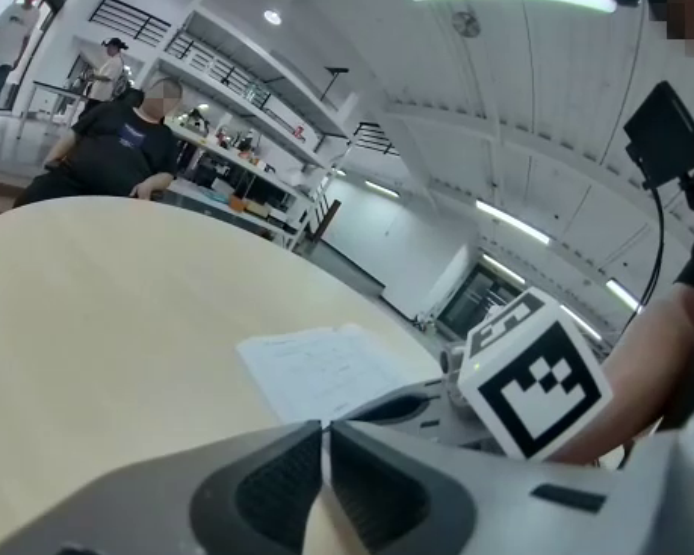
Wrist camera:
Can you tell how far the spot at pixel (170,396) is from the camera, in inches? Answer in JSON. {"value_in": 5.1}
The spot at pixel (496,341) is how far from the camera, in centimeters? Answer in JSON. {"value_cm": 10.3}
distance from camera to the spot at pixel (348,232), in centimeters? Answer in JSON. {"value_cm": 615.1}
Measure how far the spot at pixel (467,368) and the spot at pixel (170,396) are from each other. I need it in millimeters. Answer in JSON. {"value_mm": 202}
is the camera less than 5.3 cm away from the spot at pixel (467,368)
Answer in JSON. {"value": false}
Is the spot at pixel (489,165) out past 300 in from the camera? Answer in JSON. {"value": false}
